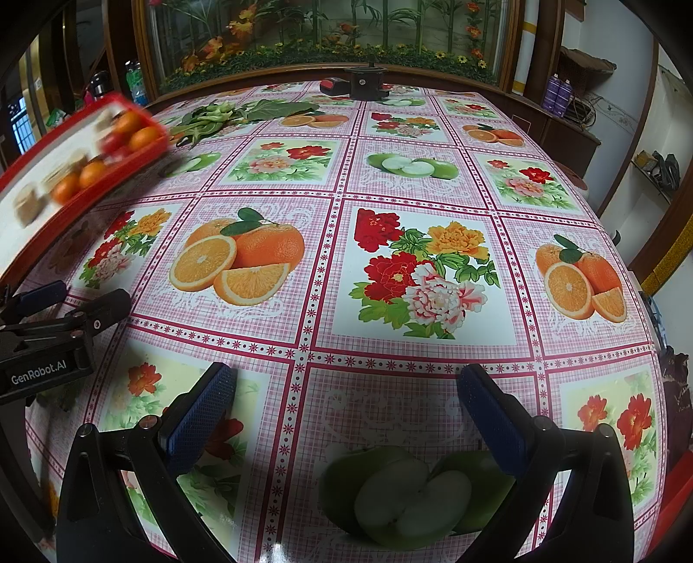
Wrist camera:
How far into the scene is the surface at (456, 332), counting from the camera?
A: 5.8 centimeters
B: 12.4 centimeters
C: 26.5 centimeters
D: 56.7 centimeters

B: 12.4 centimeters

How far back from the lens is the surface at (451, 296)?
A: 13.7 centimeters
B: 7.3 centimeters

A: 13.7 centimeters

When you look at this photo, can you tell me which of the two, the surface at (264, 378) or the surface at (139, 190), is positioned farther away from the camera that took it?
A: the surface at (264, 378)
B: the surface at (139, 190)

B: the surface at (139, 190)

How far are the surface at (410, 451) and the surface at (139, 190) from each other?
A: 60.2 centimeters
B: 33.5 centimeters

B: 33.5 centimeters

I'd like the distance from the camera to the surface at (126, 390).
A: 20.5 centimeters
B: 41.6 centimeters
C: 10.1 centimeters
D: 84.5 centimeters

C: 10.1 centimeters

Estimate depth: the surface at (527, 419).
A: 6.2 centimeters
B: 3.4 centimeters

A: 6.2 centimeters

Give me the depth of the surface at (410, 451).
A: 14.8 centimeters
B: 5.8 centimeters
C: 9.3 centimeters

C: 9.3 centimeters

